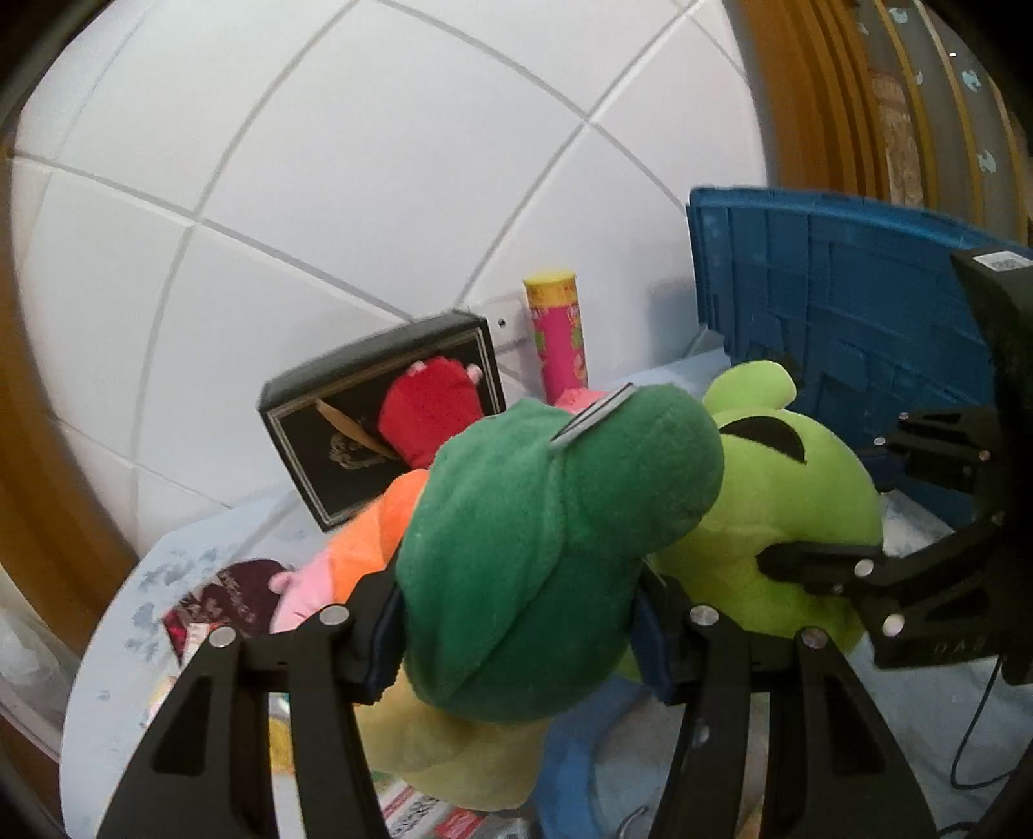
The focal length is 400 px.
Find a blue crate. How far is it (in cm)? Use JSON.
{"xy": [839, 291], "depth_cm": 26.8}
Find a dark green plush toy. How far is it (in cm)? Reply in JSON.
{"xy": [549, 517], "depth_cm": 8.3}
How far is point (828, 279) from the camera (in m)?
0.28
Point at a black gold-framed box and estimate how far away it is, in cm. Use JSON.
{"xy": [336, 446], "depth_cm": 41.0}
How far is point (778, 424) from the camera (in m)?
0.13
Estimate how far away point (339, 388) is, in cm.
38.7
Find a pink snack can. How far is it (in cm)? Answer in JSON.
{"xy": [562, 336], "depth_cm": 49.2}
